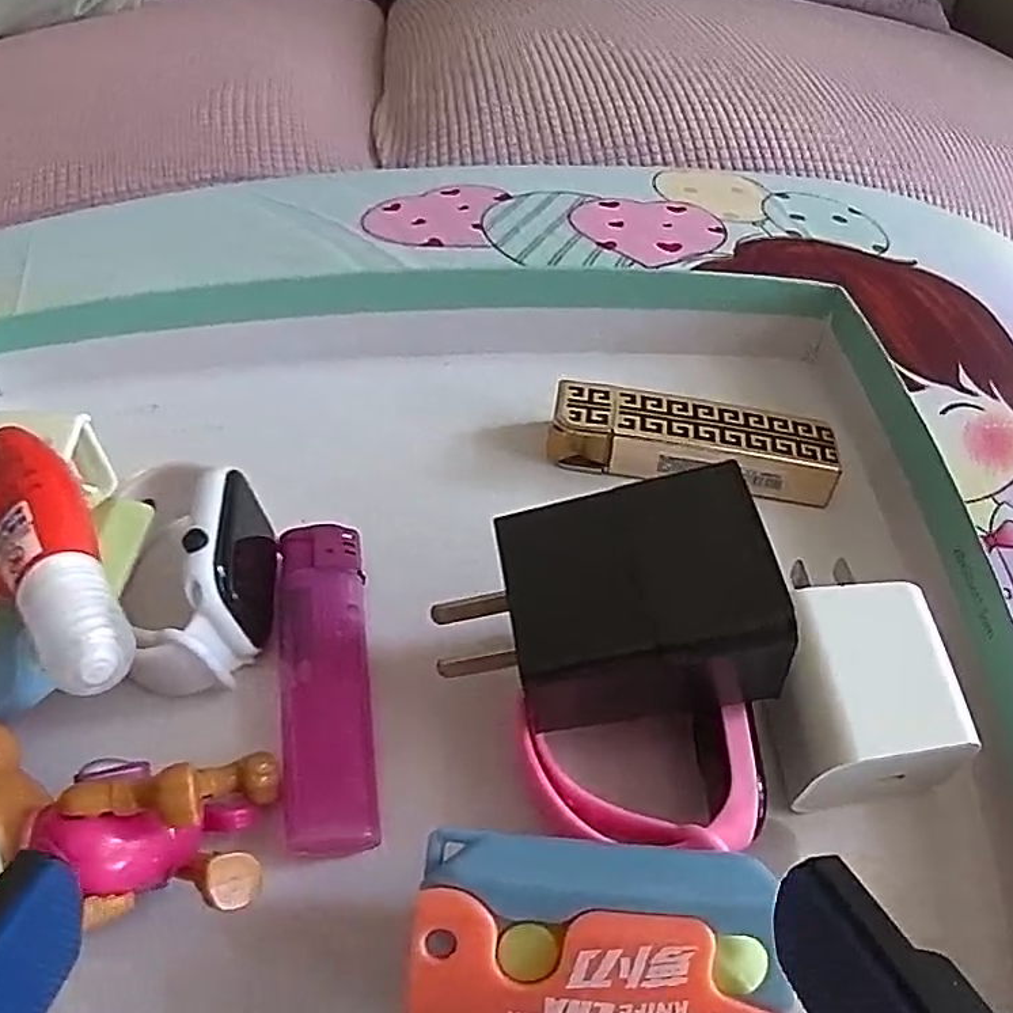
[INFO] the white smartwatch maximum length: 5.3 centimetres
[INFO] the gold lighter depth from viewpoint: 21.2 centimetres
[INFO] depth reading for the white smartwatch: 17.1 centimetres
